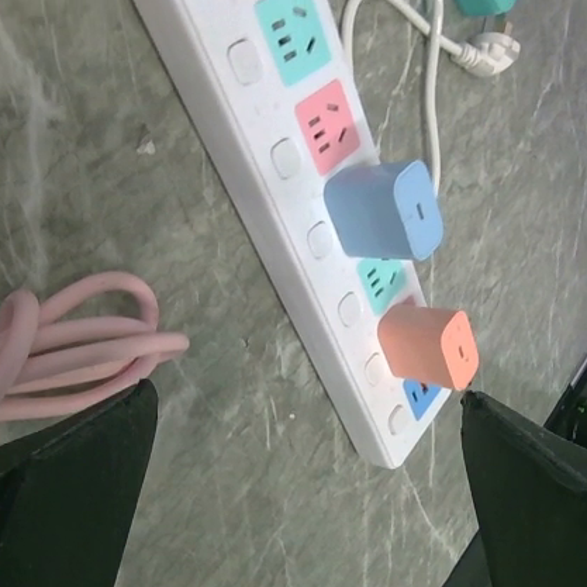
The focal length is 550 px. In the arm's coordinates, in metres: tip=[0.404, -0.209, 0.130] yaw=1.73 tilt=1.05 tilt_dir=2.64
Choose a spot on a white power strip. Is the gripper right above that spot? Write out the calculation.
White power strip: pixel (254, 62)
Going straight down, the gripper lands at: (130, 355)
Gap right in the picture ≈ 0.045 m
Gap up in the picture ≈ 0.117 m
Picture right, in the arm's axes = (cos(yaw), sin(yaw)) = (cos(1.73), sin(1.73)) = (-0.159, 0.987)
Picture up, in the arm's axes = (-sin(yaw), cos(yaw)) = (-0.987, -0.159)
Move = gap right · picture right + gap up · picture up = 0.045 · (-0.159, 0.987) + 0.117 · (-0.987, -0.159) = (-0.123, 0.026) m
Goal = tip + move = (0.404, -0.209) + (-0.123, 0.026) = (0.281, -0.183) m
Distance to move = √((-0.123)² + 0.026²) = 0.126 m
Lined up (within 0.02 m)? 0.126 ≥ 0.02, so no
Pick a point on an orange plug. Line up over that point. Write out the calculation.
Orange plug: pixel (430, 345)
Going straight down, the gripper lands at: (130, 355)
Gap right in the picture ≈ 0.137 m
Gap up in the picture ≈ -0.005 m
Picture right, in the arm's axes = (cos(yaw), sin(yaw)) = (cos(1.73), sin(1.73)) = (-0.159, 0.987)
Picture up, in the arm's axes = (-sin(yaw), cos(yaw)) = (-0.987, -0.159)
Move = gap right · picture right + gap up · picture up = 0.137 · (-0.159, 0.987) + (-0.005) · (-0.987, -0.159) = (-0.017, 0.136) m
Goal = tip + move = (0.404, -0.209) + (-0.017, 0.136) = (0.387, -0.073) m
Distance to move = √((-0.017)² + 0.136²) = 0.137 m
Lined up to begin with (within 0.02 m)? 0.137 ≥ 0.02, so no
